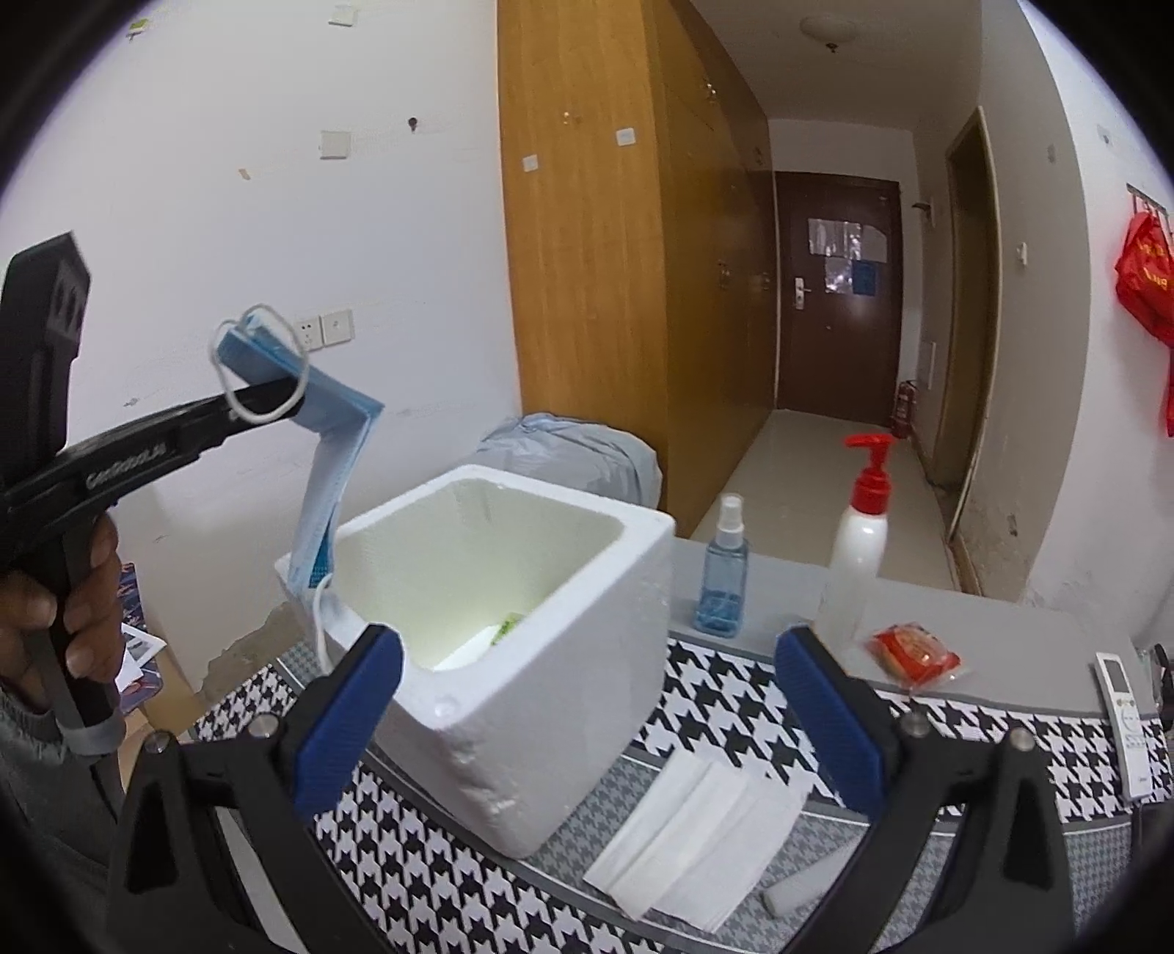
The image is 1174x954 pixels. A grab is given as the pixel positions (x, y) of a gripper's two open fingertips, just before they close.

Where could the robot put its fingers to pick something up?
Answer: [[690, 533], [766, 542]]

